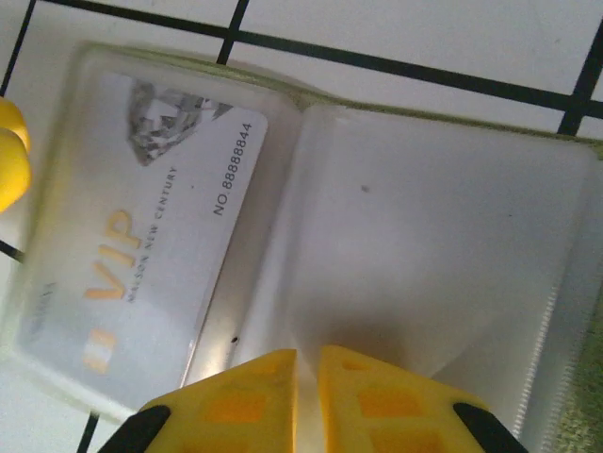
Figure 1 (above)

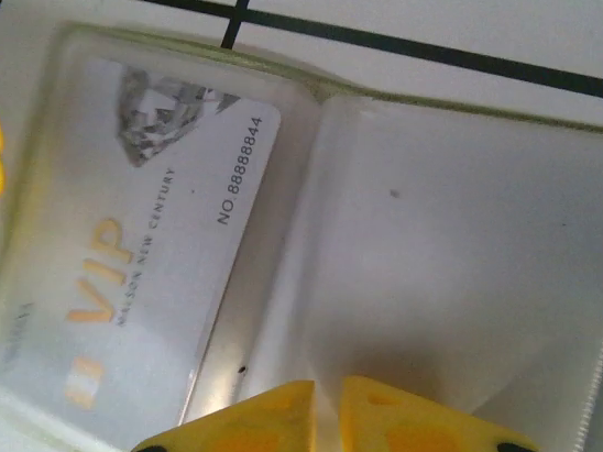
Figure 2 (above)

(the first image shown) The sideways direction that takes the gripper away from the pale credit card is right.
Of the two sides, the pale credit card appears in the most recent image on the left.
